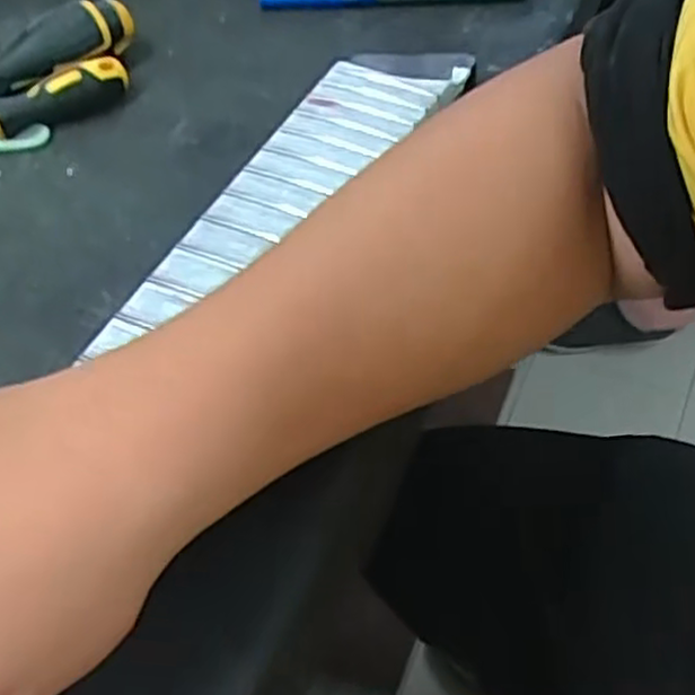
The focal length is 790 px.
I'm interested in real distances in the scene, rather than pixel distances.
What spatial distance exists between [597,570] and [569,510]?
0.145 ft

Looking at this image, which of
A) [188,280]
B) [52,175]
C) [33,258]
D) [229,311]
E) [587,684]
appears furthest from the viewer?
[587,684]

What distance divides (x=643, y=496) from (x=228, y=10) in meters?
0.418

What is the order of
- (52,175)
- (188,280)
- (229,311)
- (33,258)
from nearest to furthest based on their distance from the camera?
(229,311) → (188,280) → (33,258) → (52,175)

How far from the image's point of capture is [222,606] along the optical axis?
0.289 metres

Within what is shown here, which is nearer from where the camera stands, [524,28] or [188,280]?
[188,280]

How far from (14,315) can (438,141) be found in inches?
8.52

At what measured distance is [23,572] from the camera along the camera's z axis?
22.0 centimetres

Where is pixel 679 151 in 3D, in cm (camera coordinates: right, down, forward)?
(12.0, -7.0, 28.1)

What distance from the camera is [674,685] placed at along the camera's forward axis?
489 millimetres

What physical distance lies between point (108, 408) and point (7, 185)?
0.828 ft

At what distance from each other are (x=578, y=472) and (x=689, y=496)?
0.253 ft

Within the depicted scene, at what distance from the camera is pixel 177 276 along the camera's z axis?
0.352 m

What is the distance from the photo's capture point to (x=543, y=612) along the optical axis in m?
0.517

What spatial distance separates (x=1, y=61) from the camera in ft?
1.575

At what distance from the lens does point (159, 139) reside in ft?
1.523

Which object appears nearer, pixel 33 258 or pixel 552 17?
pixel 33 258

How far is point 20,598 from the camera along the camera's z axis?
0.221 metres

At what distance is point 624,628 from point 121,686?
359 mm

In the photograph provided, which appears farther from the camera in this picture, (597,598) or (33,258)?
(597,598)

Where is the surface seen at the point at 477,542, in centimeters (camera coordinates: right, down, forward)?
(8.9, 13.3, 52.3)

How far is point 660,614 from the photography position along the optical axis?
49.8cm

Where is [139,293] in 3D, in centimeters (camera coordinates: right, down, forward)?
(-8.7, -2.2, 34.9)
